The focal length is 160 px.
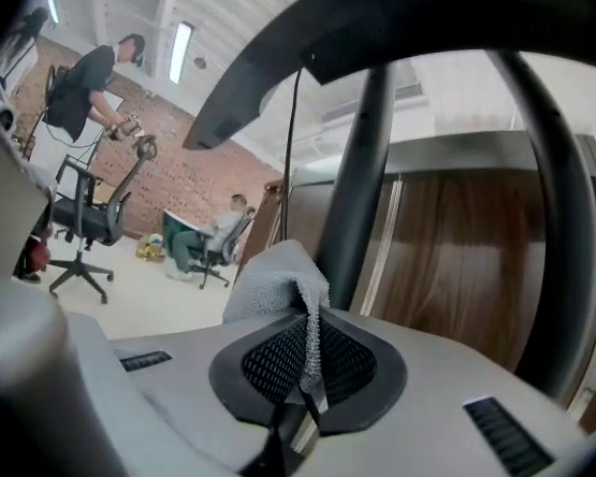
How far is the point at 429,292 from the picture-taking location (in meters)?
0.200

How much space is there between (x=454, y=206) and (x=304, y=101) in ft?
9.370

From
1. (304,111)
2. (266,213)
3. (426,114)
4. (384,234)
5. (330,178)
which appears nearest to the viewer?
(384,234)

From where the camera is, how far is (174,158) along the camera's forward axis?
2442mm

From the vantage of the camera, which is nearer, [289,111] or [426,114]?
[426,114]

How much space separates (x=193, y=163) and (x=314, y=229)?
340.0 cm

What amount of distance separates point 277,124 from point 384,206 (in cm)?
328.5

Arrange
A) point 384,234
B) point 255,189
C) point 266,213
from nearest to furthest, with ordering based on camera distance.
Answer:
point 384,234
point 266,213
point 255,189

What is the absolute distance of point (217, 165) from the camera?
3036 millimetres

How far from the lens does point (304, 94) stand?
6.307 ft

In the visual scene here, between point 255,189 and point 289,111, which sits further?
point 255,189

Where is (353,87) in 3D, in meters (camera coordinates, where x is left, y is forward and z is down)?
(-0.717, 1.555, -2.041)

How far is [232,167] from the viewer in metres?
3.260

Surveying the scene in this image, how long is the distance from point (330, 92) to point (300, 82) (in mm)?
474

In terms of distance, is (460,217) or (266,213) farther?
(266,213)

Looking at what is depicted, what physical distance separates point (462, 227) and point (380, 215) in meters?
0.156

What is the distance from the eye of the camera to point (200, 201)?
9.758 feet

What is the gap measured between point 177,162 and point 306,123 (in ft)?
8.380

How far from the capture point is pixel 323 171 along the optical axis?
48.2 cm

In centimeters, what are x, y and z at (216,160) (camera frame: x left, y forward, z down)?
(174.8, 299.4, -159.3)

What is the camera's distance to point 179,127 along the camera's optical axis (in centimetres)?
231.6

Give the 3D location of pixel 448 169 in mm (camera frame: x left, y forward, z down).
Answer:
(-267, 199, -120)

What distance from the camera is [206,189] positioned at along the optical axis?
3006mm
